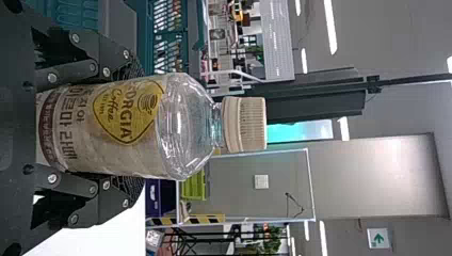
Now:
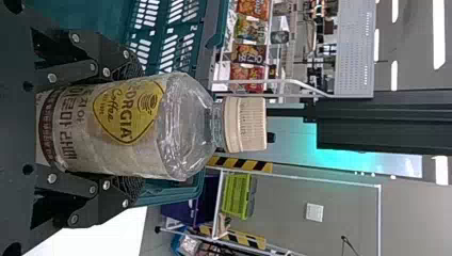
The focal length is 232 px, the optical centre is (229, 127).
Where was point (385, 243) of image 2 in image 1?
[315, 192]
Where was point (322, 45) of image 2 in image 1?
[242, 36]
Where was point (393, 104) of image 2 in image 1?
[310, 82]
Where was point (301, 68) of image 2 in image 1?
[226, 60]
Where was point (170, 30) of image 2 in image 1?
[158, 37]
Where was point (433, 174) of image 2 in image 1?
[339, 133]
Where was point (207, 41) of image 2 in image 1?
[193, 44]
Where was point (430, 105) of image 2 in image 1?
[332, 81]
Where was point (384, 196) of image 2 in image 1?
[310, 156]
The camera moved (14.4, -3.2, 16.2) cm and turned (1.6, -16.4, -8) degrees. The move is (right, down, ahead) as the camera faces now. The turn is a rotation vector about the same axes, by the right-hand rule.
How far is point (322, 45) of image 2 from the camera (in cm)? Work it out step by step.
In image 1: (242, 36)
Lens distortion: small
Corrected for the turn = (242, 36) rotated by (-1.6, 16.4, 8) degrees = (324, 45)
Disparity in x = 324 - 322 = 2 px, too small to triangulate
Estimated depth ≈ 688.9 cm
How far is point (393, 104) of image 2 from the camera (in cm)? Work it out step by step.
In image 1: (310, 82)
Lens distortion: small
Corrected for the turn = (310, 82) rotated by (-1.6, 16.4, 8) degrees = (401, 101)
Disparity in x = 401 - 393 = 8 px, too small to triangulate
Estimated depth ≈ 116.7 cm
